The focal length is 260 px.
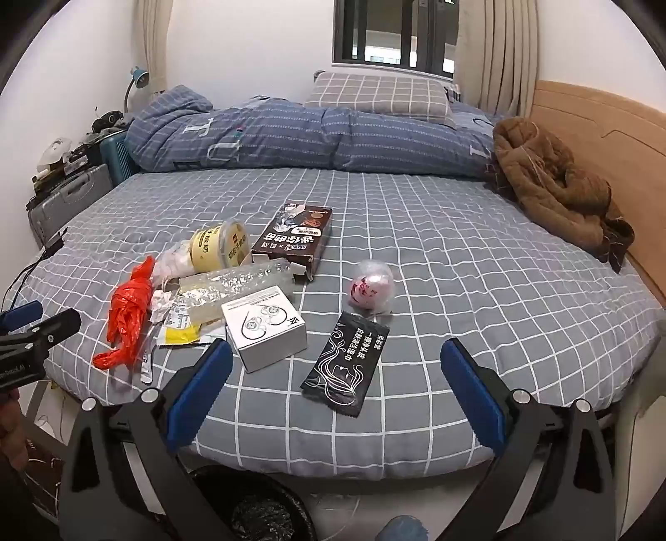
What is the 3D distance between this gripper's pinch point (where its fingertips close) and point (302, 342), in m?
0.13

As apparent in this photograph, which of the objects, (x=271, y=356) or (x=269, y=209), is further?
(x=269, y=209)

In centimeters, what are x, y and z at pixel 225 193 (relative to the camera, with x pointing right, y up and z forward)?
(-32.5, 22.2, 65.8)

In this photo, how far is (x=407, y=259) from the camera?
0.41 m

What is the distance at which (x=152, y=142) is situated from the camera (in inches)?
31.98

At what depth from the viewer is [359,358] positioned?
25.4 centimetres

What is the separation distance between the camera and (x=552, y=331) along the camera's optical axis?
0.871 feet

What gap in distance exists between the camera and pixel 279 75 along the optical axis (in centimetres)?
101.2

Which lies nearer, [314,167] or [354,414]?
[354,414]

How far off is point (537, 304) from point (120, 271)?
2.346ft

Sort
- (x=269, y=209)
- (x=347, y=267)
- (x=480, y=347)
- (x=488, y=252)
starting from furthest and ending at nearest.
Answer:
1. (x=269, y=209)
2. (x=488, y=252)
3. (x=347, y=267)
4. (x=480, y=347)

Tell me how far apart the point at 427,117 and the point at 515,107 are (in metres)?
0.70

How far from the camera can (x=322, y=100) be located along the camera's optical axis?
0.89 m

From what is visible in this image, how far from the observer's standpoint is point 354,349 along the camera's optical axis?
0.26 meters

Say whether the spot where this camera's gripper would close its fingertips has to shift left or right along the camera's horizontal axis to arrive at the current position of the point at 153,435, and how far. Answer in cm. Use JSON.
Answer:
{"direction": "left", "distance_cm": 5.3}

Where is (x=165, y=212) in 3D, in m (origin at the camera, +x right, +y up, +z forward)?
(-0.461, 0.155, 0.555)

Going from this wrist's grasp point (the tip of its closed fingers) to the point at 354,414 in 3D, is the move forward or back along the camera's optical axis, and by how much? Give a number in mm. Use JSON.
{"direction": "forward", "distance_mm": 82}

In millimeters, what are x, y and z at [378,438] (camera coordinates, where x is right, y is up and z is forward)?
(36, -156, 201)

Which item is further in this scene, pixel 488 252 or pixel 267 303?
pixel 488 252

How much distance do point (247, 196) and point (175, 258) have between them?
13.84 inches

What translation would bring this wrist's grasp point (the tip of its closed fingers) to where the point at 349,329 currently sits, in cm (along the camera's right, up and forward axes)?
(1.0, -2.9, 15.7)

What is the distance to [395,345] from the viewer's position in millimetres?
278

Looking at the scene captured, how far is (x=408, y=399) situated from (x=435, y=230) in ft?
1.20

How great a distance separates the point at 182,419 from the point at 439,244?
0.47 metres

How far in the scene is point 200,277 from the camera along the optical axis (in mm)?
273

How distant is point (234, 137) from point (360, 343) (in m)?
0.87

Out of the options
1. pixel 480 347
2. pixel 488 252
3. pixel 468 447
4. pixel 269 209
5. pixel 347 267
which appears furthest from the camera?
pixel 269 209
